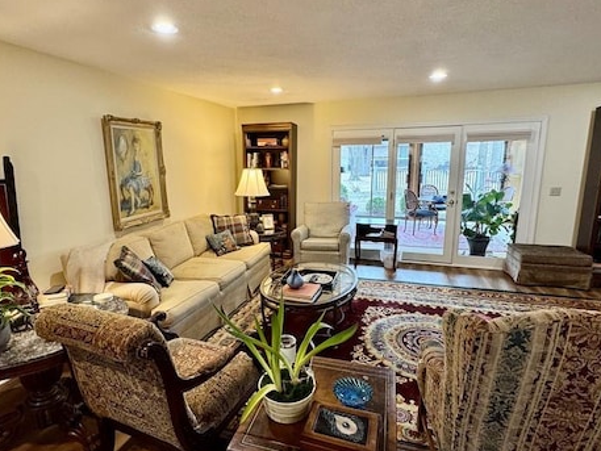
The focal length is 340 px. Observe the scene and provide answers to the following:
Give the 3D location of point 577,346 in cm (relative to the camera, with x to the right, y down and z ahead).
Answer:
(82, 36, 106)

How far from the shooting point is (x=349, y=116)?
5015 millimetres

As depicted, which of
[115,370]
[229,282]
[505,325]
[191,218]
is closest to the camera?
[505,325]

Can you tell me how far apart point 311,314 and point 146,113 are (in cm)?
274

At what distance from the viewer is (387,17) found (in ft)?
6.65

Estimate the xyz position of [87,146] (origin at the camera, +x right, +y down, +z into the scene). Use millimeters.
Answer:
(-1878, -693, 2817)

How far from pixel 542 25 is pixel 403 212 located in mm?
3102

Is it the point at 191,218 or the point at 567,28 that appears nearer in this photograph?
the point at 567,28

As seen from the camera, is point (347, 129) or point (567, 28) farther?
point (347, 129)

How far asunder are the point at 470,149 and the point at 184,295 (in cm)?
414

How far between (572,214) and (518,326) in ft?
14.7

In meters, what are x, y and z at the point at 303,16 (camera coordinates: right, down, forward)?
(0.01, -1.22, 1.96)

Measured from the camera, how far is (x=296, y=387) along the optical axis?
1.33 meters

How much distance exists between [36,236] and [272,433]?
2.32 metres

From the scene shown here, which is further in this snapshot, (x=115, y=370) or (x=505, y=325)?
(x=115, y=370)

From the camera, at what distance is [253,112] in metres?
5.38

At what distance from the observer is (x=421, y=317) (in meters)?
3.24

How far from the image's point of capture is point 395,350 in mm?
2703

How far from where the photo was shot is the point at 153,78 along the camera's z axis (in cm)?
330

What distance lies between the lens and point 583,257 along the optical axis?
4.07 metres

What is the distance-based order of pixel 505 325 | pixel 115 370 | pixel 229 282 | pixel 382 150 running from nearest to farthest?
pixel 505 325 < pixel 115 370 < pixel 229 282 < pixel 382 150

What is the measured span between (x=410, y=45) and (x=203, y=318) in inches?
106

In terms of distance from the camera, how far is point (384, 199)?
518 centimetres
